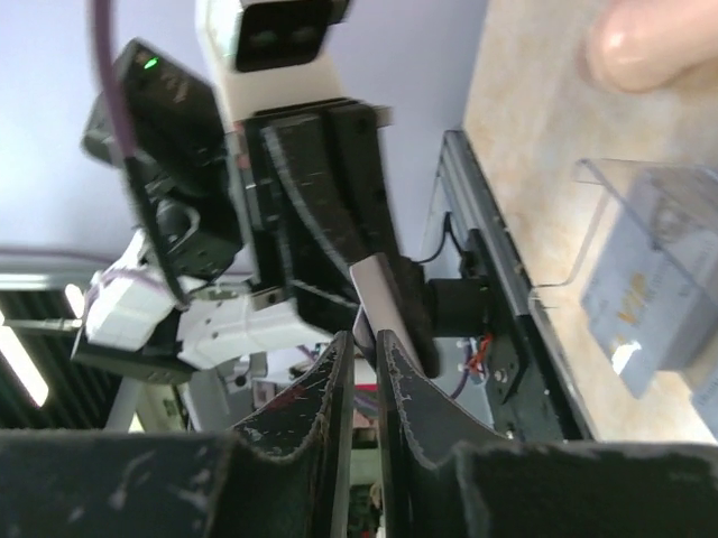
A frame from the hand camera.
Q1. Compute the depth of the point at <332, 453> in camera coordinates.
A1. 0.086 m

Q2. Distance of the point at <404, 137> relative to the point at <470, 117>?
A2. 0.122 m

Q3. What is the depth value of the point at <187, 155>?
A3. 0.273 m

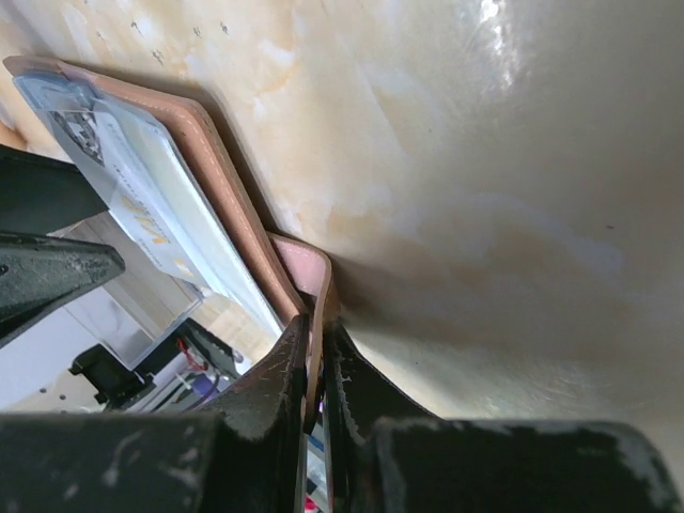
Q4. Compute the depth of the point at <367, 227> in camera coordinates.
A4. 0.094 m

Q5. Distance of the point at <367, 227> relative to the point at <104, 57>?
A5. 0.096 m

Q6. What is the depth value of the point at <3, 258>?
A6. 0.145 m

